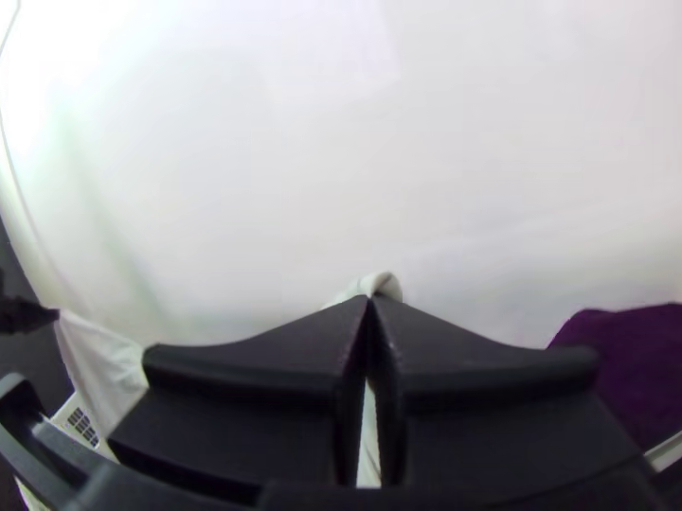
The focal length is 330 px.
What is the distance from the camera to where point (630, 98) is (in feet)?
0.806

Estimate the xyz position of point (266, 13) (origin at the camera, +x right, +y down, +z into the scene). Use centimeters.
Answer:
(-10.5, -30.3, 32.4)

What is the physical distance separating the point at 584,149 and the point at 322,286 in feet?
1.454

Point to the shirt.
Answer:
(379, 283)

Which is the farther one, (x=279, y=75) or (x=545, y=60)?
(x=279, y=75)

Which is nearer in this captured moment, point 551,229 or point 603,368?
point 603,368

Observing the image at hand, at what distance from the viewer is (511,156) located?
0.343 m

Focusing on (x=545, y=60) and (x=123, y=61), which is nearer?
(x=545, y=60)

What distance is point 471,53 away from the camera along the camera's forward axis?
29.1 cm

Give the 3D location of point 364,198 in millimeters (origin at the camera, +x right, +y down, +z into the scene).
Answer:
(31, -77, 433)

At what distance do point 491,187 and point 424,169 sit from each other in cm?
8.9

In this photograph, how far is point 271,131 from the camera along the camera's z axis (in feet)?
1.366

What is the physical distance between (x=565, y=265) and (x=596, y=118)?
21.9cm

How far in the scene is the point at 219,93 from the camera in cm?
40.4

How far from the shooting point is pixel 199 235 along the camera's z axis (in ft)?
1.848

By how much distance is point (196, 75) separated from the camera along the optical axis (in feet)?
1.299

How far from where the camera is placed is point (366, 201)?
0.435 m

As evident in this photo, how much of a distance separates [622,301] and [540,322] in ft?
0.514
